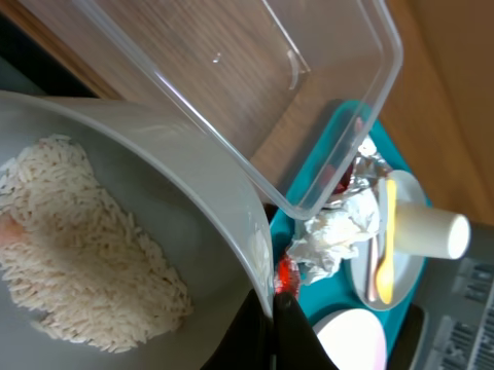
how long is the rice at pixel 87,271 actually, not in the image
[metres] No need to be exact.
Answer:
0.08 metres.
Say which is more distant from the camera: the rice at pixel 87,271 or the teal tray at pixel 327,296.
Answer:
The teal tray.
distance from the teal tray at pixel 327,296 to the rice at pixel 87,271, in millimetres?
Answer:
317 millimetres.
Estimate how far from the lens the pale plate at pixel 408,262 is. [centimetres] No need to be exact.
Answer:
50 centimetres.
